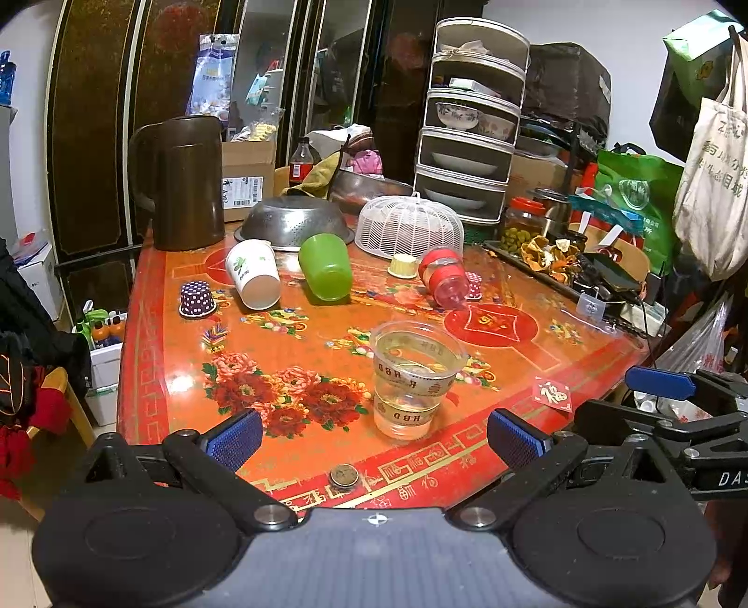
depth from camera for the white paper cup located at (x=253, y=273)
Answer in metres.
Answer:
0.380 meters
depth from camera for the red floral table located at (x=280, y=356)
Answer in metres.
Answer:
0.344 meters
depth from camera for the brown jug
Answer in metres.
Answer:
0.512 meters
depth from camera for the upturned steel colander
Answer in metres.
Answer:
0.604 meters
depth from camera for the green cup located at (x=326, y=266)
Answer in metres.
Answer:
0.421 meters
depth from camera for the coin
Answer in metres.
Answer:
0.229 meters
